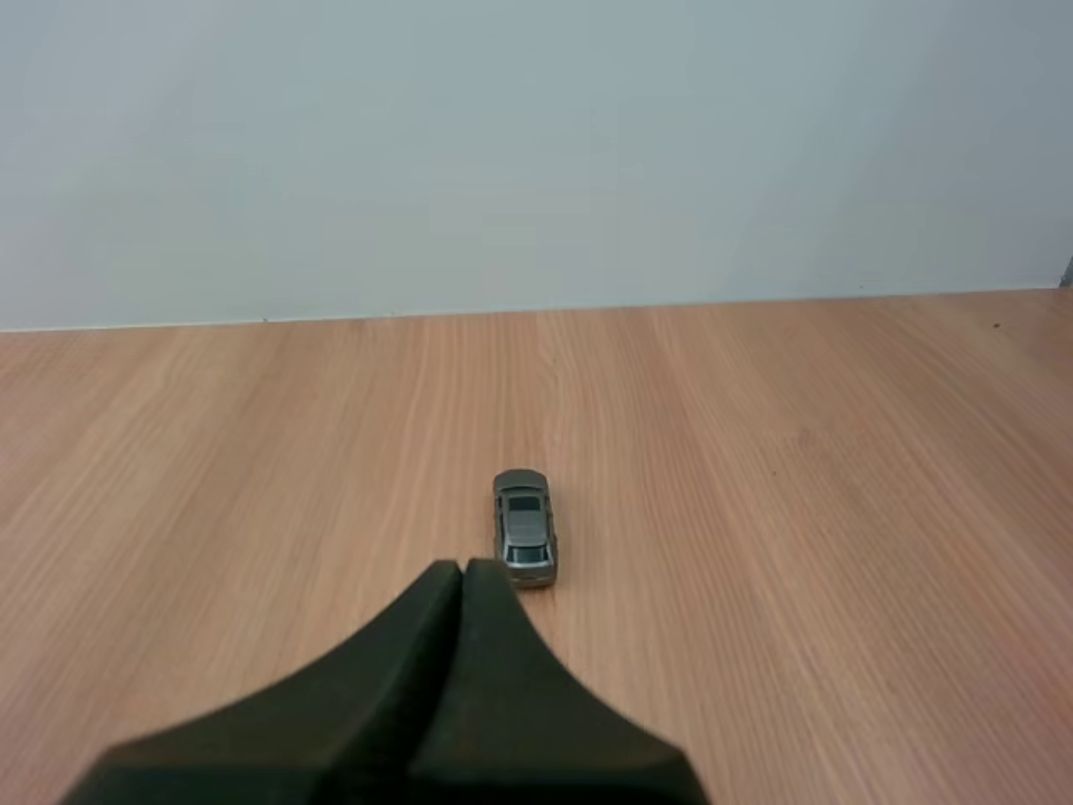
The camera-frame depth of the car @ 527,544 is 27 cm.
